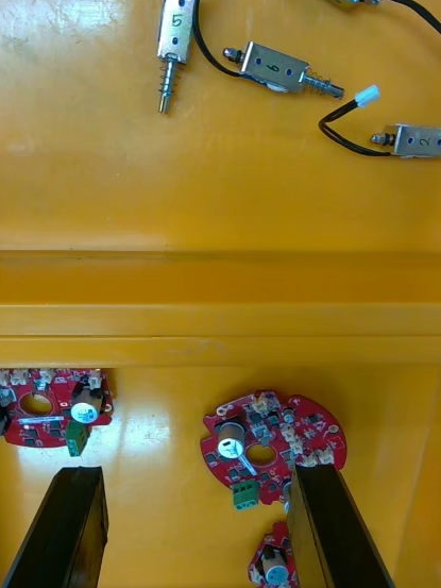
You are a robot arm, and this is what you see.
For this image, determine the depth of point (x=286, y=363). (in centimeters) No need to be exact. 19 cm
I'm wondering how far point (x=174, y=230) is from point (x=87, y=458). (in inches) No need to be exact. 6 in
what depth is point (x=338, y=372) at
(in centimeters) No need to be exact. 26 cm
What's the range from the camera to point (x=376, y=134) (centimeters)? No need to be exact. 21 cm
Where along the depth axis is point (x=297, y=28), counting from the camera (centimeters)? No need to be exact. 19 cm
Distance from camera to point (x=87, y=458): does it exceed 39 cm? No
